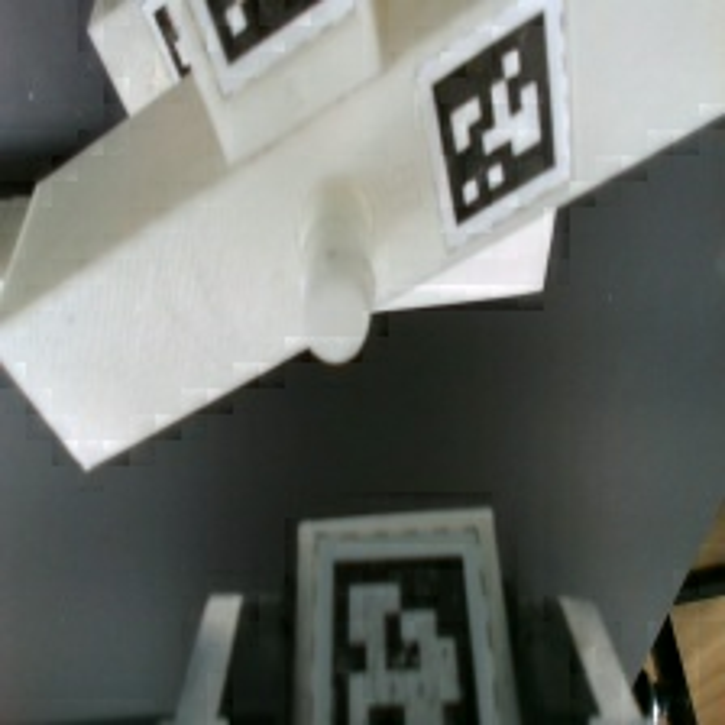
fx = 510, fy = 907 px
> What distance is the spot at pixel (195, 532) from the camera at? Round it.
Roughly 33cm.
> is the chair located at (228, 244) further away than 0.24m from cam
No
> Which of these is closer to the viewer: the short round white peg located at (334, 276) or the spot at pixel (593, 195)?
That's the short round white peg located at (334, 276).
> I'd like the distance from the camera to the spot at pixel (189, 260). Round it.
I'd say 10cm.
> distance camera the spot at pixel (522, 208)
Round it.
Depth: 10cm.
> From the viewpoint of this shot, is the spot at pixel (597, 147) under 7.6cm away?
No
